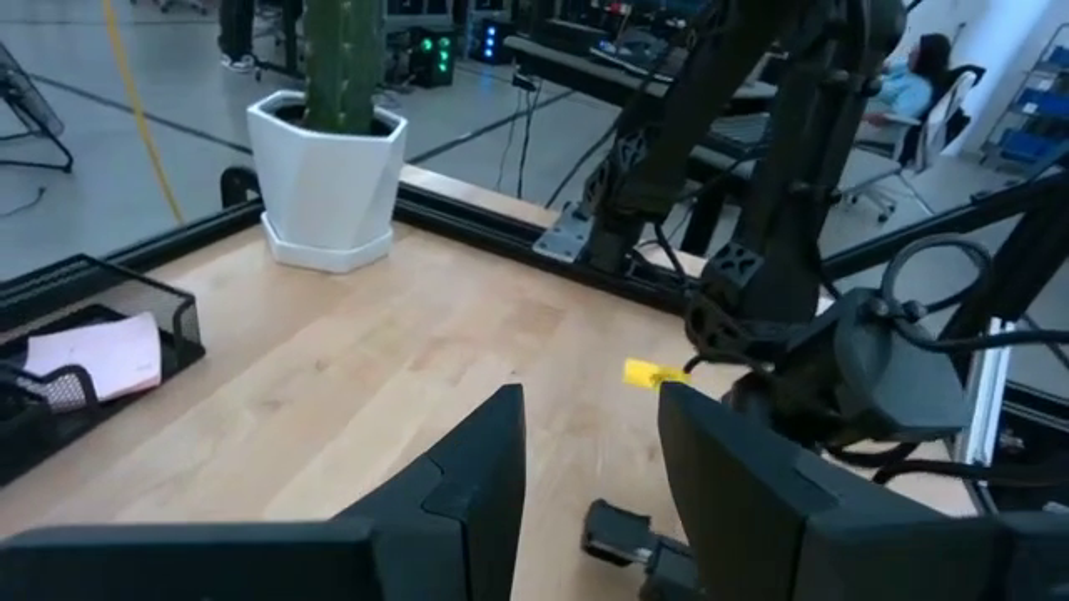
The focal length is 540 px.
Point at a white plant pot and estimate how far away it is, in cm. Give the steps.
Pixel: (328, 174)
Edges: (257, 174), (394, 193)
Size in pixels = √((394 − 257)² + (193 − 174)²) = 138 px
Physical size ≈ 12.5 cm
Distance = focal length × physical size ÷ size in pixels = 540 × 12.5 ÷ 138 = 48.9 cm
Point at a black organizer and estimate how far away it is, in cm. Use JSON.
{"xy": [79, 292], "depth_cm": 40.7}
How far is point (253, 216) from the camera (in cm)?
57.5
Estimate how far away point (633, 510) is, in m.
0.364
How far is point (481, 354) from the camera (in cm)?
47.1
